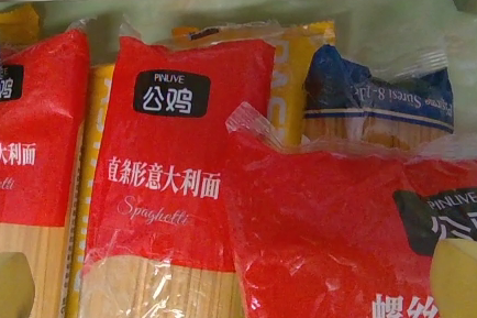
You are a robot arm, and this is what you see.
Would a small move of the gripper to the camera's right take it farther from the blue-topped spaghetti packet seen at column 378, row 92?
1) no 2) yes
1)
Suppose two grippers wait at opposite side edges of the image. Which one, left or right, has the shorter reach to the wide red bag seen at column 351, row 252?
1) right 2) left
1)
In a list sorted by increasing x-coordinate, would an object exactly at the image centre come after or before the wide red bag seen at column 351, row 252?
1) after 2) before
2)
